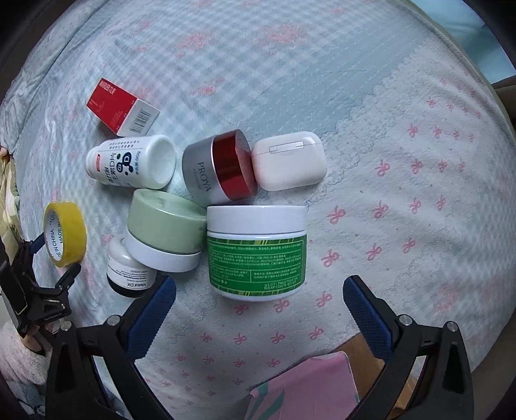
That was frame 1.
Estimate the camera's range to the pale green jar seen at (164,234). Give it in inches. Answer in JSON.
{"value_in": 4.9}
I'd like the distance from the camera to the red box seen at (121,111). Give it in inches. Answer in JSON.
{"value_in": 5.5}
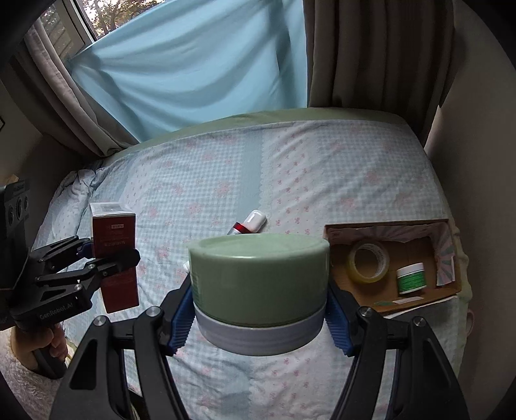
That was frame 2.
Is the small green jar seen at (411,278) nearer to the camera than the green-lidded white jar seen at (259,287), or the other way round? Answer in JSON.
{"value": "green-lidded white jar"}
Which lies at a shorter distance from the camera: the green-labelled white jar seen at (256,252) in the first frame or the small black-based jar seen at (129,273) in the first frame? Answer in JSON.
{"value": "green-labelled white jar"}
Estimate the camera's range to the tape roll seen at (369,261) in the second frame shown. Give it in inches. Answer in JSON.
{"value_in": 15.6}
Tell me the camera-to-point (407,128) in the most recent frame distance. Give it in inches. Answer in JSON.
{"value_in": 20.5}
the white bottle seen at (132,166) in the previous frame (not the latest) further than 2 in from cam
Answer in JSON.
{"value": true}
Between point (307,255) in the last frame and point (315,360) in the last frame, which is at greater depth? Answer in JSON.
{"value": "point (315,360) in the last frame"}
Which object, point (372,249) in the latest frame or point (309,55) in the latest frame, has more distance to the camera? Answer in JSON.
{"value": "point (309,55) in the latest frame"}
